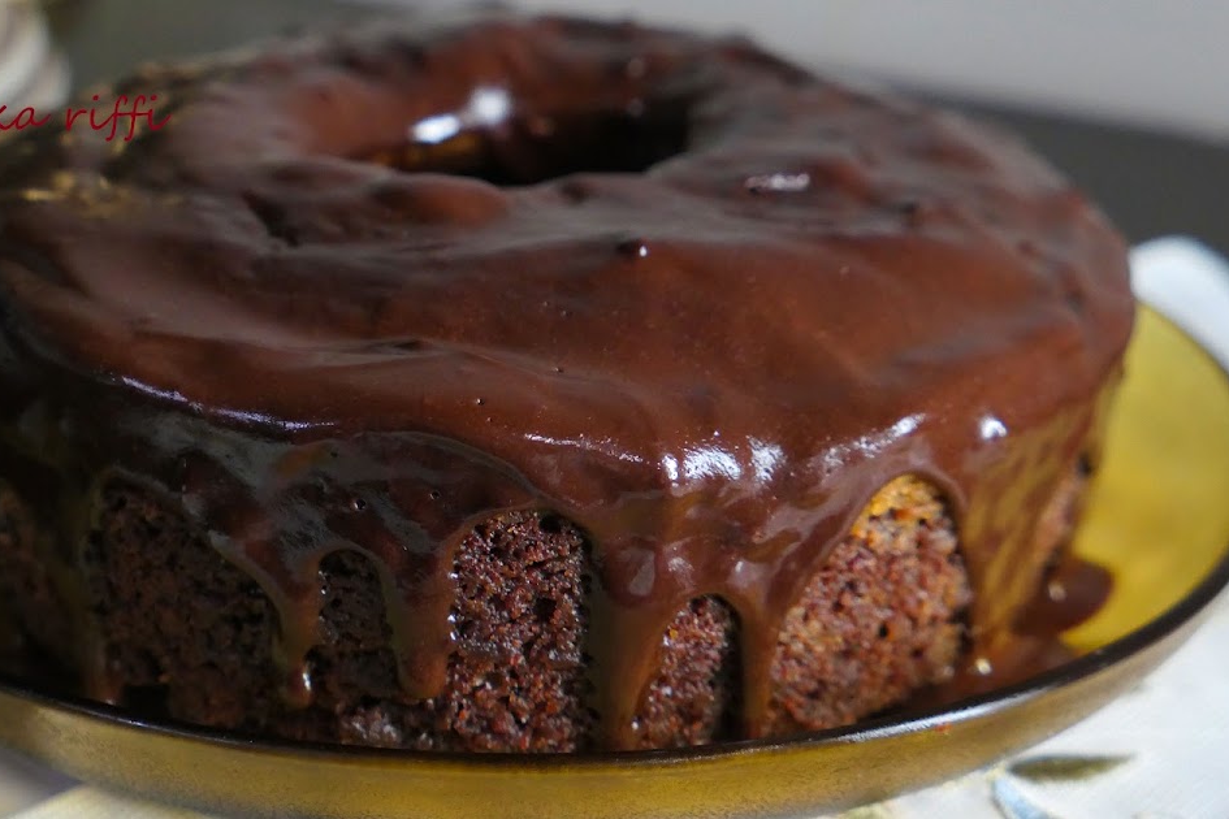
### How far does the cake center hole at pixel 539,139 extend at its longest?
Roughly 7.3 centimetres

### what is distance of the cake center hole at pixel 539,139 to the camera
Roughly 55.9 centimetres

